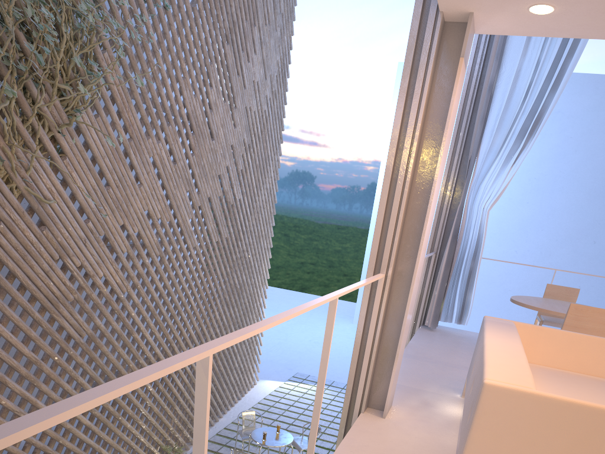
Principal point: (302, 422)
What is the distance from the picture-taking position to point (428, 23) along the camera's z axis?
1304 millimetres

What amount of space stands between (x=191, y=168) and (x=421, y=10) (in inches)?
90.4

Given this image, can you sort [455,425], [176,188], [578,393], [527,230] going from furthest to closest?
[527,230], [176,188], [455,425], [578,393]

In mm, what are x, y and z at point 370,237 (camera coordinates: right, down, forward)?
(1292, -3504, 9201)

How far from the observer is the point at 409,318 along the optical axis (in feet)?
5.45

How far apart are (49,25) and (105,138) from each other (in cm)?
49

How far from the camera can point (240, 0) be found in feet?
11.2

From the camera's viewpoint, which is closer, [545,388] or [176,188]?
[545,388]

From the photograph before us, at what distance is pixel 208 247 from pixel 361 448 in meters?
2.84

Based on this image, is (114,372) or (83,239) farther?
(114,372)

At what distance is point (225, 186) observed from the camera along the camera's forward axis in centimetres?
381

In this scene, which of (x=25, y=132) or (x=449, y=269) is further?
(x=449, y=269)

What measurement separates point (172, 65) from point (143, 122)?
53cm

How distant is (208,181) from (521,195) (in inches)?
264

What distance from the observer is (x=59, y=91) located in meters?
2.02

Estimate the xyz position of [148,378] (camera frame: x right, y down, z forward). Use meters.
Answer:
(-0.15, -0.04, 0.46)

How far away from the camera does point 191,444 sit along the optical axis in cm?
432

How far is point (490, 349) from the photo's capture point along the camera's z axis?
1373mm

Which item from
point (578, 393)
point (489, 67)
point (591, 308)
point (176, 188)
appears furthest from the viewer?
point (176, 188)

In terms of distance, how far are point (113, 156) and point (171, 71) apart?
30.0 inches

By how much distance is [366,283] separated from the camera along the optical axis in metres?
1.32

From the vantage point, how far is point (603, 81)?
7.34 m

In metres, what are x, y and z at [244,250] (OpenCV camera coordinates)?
(-0.54, -1.61, 4.55)
